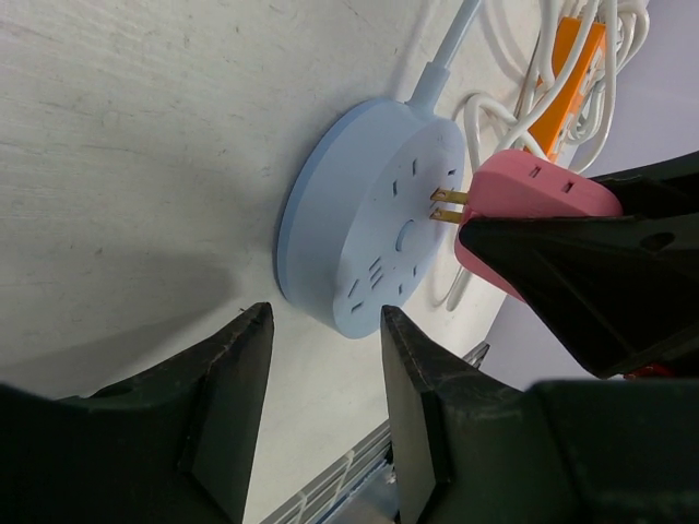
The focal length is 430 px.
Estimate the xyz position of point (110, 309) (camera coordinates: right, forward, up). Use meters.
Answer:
(-0.062, 0.116, -0.012)

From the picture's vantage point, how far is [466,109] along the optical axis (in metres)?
0.24

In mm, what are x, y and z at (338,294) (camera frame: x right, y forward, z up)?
(-1, 157, -10)

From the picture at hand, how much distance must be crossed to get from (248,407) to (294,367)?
105 millimetres

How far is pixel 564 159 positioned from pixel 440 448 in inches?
26.26

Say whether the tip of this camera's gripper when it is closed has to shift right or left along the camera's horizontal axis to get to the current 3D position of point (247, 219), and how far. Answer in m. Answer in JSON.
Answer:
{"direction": "left", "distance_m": 0.026}

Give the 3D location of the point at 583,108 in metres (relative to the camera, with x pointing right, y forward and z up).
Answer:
(0.266, 0.466, 0.173)

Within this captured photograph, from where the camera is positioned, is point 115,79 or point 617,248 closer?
point 115,79

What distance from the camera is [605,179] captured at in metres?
0.16

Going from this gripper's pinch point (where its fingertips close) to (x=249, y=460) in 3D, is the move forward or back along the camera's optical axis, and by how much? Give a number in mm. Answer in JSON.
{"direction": "back", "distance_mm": 32}

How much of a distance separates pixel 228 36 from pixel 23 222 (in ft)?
0.21

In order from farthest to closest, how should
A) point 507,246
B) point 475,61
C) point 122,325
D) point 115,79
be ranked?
point 475,61, point 507,246, point 122,325, point 115,79

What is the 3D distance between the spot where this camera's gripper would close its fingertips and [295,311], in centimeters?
4.8

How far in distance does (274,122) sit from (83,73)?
0.189ft

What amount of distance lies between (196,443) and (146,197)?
0.06m

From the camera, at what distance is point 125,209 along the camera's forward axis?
0.11m

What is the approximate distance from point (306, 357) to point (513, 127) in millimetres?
202

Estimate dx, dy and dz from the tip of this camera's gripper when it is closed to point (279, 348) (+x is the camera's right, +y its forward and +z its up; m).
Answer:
(-0.023, 0.048, -0.021)

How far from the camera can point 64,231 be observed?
0.10 meters

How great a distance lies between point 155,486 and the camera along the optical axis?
6.4cm

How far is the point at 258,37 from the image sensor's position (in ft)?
0.38

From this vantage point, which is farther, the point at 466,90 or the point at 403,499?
the point at 466,90

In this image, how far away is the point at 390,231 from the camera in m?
0.17

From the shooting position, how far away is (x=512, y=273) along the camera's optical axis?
0.18m

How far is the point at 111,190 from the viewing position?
0.10 meters

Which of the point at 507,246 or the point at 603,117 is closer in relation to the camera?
the point at 507,246

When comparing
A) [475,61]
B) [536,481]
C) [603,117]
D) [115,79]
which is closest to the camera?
[536,481]
